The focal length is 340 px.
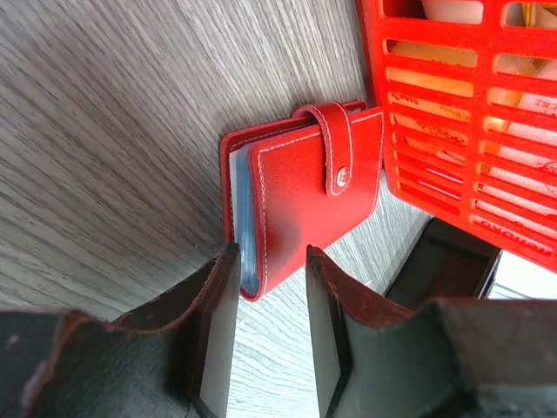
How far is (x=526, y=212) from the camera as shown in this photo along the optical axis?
0.174m

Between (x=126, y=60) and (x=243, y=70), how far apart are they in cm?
4.5

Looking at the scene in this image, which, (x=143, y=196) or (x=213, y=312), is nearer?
(x=213, y=312)

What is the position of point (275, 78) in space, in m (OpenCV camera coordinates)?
(-0.002, -0.055, 0.142)

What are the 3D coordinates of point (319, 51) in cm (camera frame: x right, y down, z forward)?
(1.9, -7.3, 15.7)

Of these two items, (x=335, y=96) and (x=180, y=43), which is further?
(x=335, y=96)

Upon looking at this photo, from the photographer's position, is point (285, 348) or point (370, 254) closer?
point (285, 348)

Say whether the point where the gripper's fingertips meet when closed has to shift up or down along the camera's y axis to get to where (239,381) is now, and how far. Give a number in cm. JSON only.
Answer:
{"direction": "down", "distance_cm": 8.3}

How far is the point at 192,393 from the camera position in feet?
0.218

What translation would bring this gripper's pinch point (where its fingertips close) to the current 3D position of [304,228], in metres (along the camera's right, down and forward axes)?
(0.015, -0.010, 0.013)

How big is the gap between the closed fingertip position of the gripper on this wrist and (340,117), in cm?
6.7

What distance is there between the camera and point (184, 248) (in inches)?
5.35

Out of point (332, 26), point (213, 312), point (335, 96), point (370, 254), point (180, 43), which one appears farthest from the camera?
point (370, 254)

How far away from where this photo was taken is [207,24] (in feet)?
0.366

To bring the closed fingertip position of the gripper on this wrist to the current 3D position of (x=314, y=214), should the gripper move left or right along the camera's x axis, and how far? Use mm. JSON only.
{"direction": "right", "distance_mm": 20}

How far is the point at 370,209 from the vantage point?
216 millimetres

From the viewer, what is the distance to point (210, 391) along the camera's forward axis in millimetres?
77

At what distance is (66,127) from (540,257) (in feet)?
0.760

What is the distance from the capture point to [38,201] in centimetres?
9.2

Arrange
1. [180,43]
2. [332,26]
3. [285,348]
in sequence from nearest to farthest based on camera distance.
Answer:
[180,43] → [332,26] → [285,348]

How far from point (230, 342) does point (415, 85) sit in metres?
0.144

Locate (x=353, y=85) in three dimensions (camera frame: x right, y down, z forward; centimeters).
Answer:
(4.1, -6.9, 18.7)

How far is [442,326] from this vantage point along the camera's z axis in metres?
0.033

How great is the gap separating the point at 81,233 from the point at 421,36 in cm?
15.1

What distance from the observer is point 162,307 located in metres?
0.078

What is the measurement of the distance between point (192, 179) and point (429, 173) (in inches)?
5.66

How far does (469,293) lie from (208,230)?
297 millimetres
